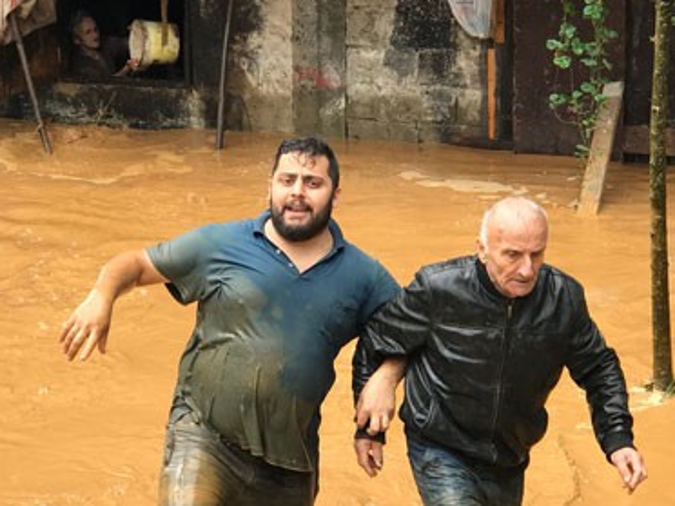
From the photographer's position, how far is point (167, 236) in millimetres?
11678

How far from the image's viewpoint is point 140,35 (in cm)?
1496

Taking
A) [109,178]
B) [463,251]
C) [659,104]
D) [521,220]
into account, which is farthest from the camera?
[109,178]

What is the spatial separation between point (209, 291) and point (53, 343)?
13.7ft

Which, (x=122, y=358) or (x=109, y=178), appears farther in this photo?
(x=109, y=178)

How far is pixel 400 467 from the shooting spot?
7.82 metres

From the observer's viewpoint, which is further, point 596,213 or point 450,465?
point 596,213

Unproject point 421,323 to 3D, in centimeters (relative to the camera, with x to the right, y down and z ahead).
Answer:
(30, 25, 559)

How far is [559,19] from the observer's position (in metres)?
13.2

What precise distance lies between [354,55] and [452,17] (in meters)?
0.95

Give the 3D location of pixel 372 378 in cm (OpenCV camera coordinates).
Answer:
(13, 44, 566)

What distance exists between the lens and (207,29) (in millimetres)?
14413

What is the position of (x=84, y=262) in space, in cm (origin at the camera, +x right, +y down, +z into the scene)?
(-175, 6, 1106)

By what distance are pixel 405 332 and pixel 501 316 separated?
0.36m

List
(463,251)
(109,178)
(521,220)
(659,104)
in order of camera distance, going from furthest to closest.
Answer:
(109,178), (463,251), (659,104), (521,220)

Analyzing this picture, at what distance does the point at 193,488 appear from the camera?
5.59 meters

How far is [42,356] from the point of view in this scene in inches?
369

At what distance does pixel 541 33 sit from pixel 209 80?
314cm

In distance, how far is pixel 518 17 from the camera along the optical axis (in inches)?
524

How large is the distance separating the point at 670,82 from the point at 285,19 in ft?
11.3

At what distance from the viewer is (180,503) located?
5.57 metres

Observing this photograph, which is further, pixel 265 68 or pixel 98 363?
pixel 265 68

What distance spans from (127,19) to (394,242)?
249 inches
